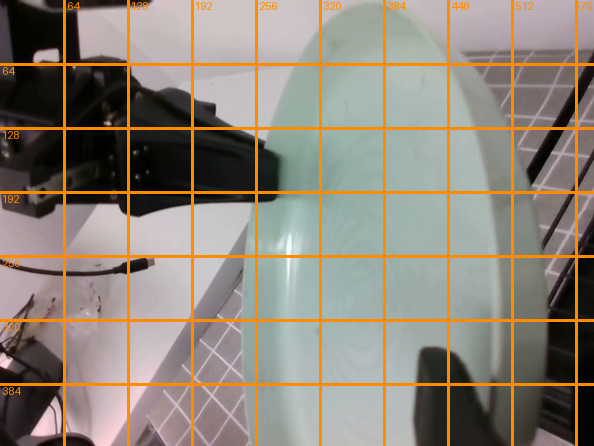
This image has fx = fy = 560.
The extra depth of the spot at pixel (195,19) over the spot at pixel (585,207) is 45.9 cm.
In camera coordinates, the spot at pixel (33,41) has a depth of 25.8 cm.
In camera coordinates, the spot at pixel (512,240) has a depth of 10.3 cm.
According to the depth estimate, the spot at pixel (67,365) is 88.4 cm from the camera.
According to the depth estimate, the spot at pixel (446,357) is 10.8 cm from the camera.
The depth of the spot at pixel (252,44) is 89.5 cm.
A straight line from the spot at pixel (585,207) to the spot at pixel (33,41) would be 41.0 cm long.
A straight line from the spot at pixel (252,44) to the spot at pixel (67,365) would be 58.2 cm long.
